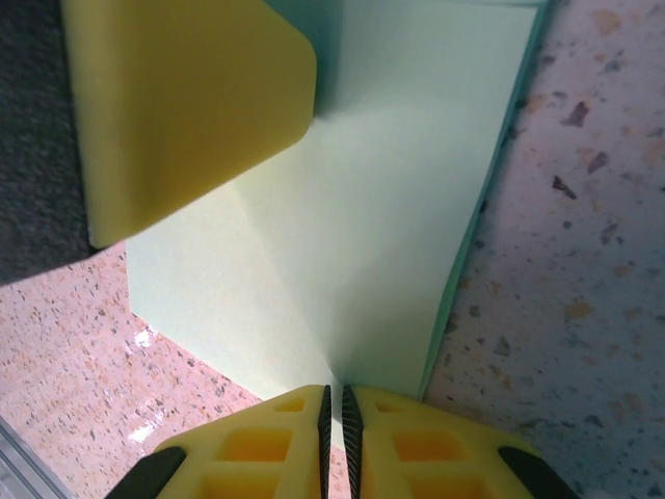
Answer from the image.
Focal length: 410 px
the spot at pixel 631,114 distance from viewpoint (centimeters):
5
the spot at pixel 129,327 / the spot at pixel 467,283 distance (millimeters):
114
